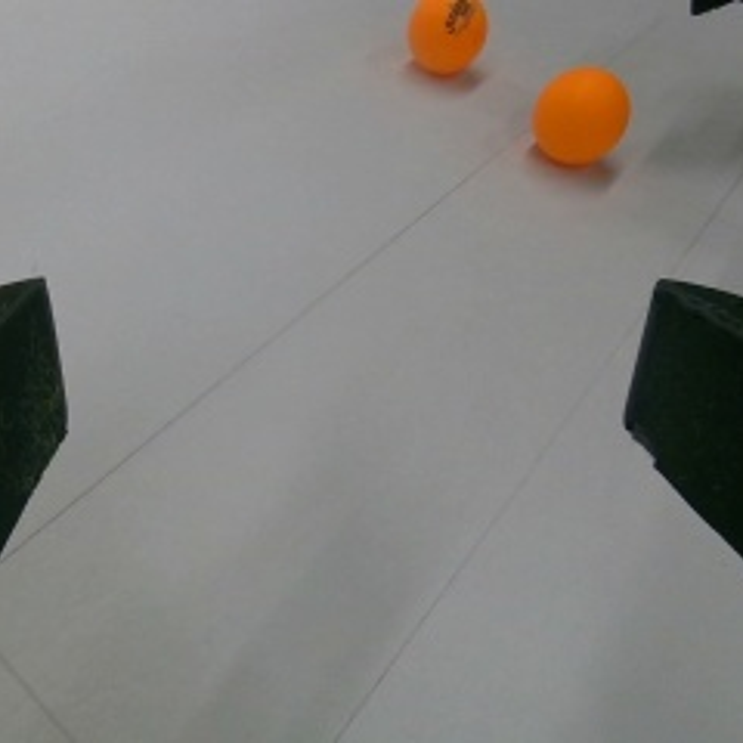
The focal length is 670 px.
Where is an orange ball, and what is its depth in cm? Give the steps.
Position in the image: (583, 103)
Edge pixels: (534, 117), (630, 117)
Apparent span = 630 - 534 = 96 px
Actual span ~ 3.9 cm
Distance from the camera = focal length * actual span / apparent span = 670 * 3.9 / 96 = 27.2 cm
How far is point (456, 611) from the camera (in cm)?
17.3
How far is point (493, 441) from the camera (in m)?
0.208
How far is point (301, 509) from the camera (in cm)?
18.9
